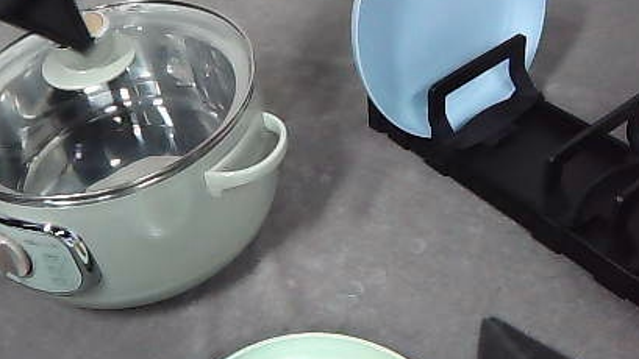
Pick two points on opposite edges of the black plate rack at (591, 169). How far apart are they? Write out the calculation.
Actual size: about 12.0 cm
Opposite edges: (535, 236), (630, 98)
Size in the image = sqrt((630 - 535)^2 + (236 - 98)^2) = 168 px
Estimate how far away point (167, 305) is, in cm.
55.5
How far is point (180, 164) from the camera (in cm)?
46.7
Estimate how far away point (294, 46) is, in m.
0.776
